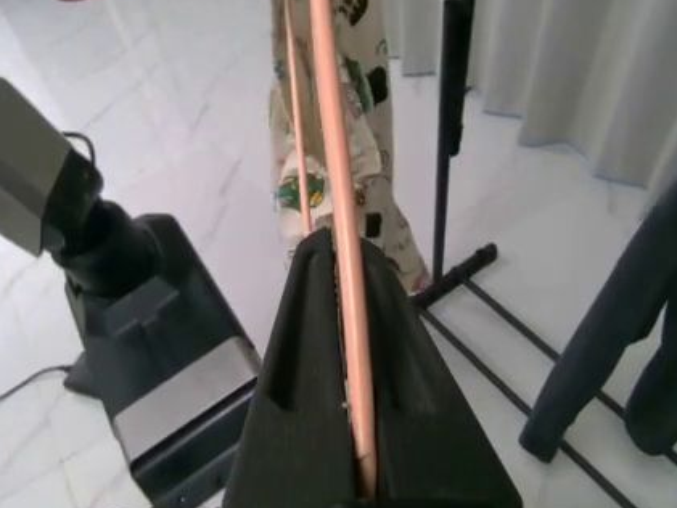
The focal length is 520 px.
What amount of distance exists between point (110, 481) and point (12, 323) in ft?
1.96

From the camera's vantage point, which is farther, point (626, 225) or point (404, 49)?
point (404, 49)

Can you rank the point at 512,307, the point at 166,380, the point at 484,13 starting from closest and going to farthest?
1. the point at 166,380
2. the point at 512,307
3. the point at 484,13

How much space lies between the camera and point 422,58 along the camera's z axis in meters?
1.89

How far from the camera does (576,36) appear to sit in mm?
1400

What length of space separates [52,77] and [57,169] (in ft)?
7.57

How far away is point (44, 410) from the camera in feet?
3.94

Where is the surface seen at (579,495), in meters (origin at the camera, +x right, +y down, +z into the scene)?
(0.467, 0.472, 1.031)

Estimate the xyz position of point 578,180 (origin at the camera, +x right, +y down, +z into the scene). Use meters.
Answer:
(0.686, -0.210, 1.554)

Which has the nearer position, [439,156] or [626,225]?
[439,156]

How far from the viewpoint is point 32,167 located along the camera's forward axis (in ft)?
1.27

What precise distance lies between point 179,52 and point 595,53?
1.68 metres

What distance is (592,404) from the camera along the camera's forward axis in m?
1.14

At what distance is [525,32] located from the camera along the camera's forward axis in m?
1.53

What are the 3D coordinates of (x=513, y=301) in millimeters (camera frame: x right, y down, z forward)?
(433, 119, 1327)

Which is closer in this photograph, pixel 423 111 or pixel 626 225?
pixel 626 225

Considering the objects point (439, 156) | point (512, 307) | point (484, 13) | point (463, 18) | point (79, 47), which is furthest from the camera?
point (79, 47)

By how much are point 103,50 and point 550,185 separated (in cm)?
207.4

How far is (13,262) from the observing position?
4.988 feet

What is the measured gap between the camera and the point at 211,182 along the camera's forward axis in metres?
1.72

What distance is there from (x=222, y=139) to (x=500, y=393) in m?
1.26

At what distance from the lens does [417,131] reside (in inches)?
69.45
